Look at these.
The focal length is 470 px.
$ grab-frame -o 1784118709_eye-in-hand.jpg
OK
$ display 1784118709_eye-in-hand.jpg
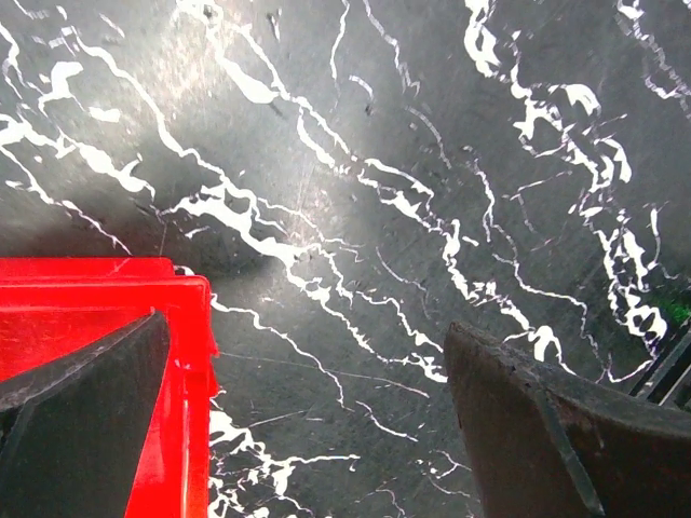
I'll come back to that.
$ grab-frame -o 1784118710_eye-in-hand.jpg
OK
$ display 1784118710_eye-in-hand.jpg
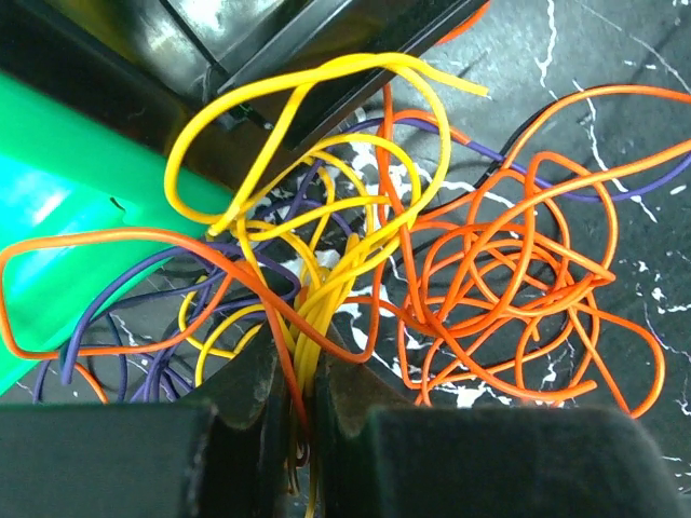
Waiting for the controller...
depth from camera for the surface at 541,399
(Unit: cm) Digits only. 16.8
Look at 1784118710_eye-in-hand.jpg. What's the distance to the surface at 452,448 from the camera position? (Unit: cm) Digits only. 3.2
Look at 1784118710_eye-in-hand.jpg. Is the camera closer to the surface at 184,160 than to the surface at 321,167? yes
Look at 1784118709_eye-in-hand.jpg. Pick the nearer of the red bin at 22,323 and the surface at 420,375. red bin at 22,323
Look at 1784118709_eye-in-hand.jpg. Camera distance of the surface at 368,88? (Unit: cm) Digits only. 23.2
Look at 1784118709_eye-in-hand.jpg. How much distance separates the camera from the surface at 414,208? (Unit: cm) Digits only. 25.6
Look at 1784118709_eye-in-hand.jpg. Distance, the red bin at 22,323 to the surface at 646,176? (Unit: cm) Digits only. 36.5
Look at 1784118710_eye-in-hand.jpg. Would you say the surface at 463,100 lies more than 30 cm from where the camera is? no
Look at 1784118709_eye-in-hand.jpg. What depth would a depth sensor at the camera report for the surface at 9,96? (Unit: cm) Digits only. 17.7
